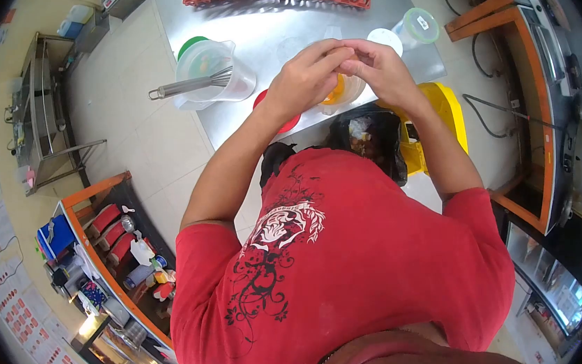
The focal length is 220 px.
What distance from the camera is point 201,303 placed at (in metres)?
0.202

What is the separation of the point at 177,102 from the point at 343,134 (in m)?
0.702

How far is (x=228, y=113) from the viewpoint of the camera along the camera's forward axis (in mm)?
588

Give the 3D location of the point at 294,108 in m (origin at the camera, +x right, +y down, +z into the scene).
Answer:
(0.005, -0.106, 0.300)

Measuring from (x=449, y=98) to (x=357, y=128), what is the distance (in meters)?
0.668

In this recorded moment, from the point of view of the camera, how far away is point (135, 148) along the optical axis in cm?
153.1

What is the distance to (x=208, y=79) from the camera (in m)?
0.404

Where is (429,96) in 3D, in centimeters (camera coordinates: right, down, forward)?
(57.8, -35.6, 71.4)

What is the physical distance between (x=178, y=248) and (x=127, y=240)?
1.789 metres

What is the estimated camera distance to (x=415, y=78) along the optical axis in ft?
1.775

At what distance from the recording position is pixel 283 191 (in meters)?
0.377

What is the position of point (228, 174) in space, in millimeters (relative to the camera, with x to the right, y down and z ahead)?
(-98, -12, 330)

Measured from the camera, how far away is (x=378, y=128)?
1049 millimetres

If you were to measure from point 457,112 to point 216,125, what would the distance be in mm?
749

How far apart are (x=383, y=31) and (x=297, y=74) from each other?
31.9cm

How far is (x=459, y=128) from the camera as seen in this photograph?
499 mm

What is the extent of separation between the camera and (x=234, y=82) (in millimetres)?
389
